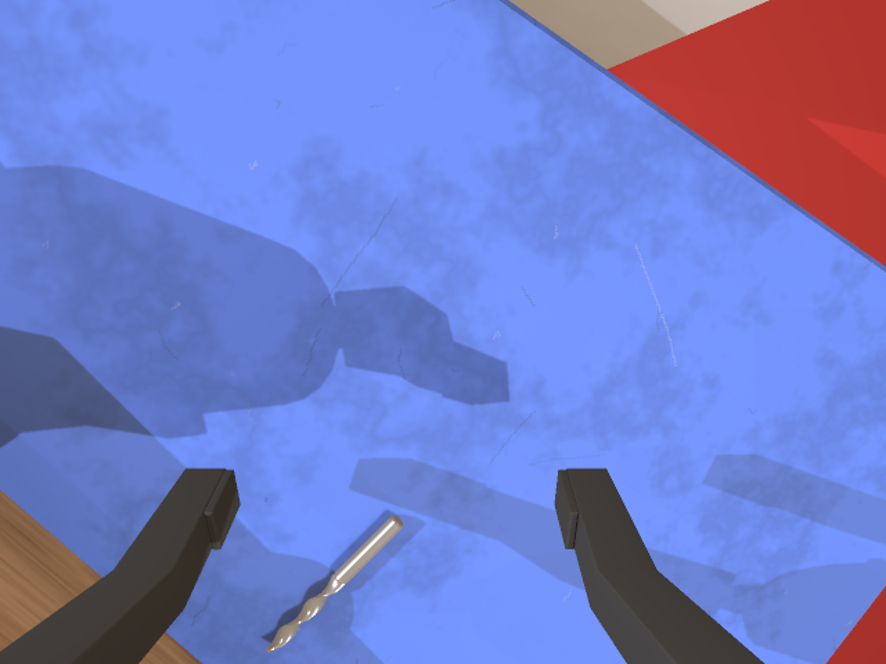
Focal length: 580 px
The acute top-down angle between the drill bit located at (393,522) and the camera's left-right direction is 46°.
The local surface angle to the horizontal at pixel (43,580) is 90°.
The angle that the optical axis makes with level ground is 73°.
